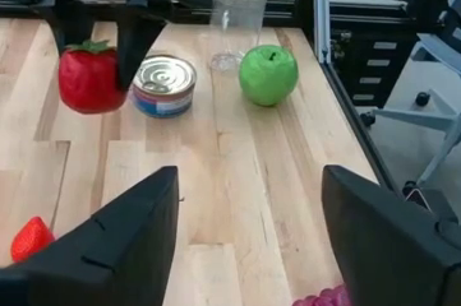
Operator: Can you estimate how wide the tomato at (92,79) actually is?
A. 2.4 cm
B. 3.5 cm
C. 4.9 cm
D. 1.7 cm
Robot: C.
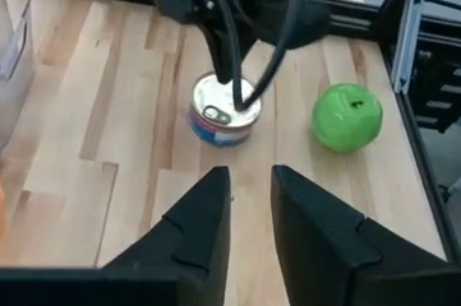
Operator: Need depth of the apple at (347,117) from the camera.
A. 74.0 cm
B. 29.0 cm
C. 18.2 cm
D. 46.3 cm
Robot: D.
